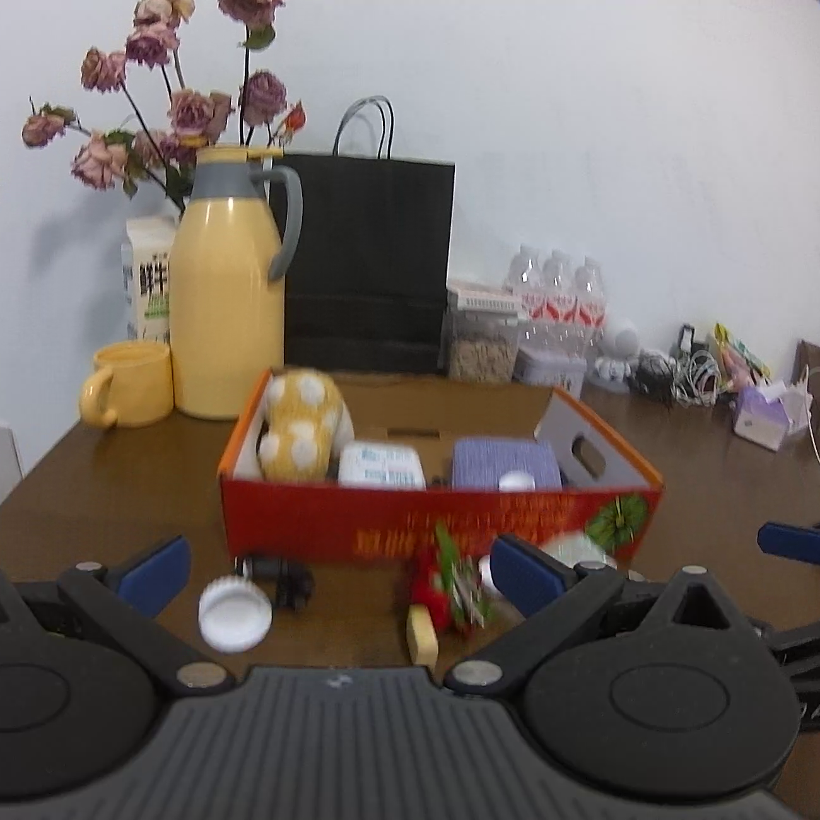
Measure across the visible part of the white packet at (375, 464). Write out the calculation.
Physical size ≈ 6.2 cm
Opposite edges: (338, 463), (422, 467)
Apparent size = √((422 - 338)² + (467 - 463)²) = 84 px
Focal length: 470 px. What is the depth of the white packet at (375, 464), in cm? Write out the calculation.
Distance from the camera = focal length × physical size / apparent size = 470 × 6.2 / 84 = 34.7 cm
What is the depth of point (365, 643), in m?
0.258
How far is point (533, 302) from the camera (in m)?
0.709
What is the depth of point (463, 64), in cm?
59.2
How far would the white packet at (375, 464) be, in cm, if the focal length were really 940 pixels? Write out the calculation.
Distance from the camera = focal length × physical size / apparent size = 940 × 6.2 / 84 = 69.4 cm
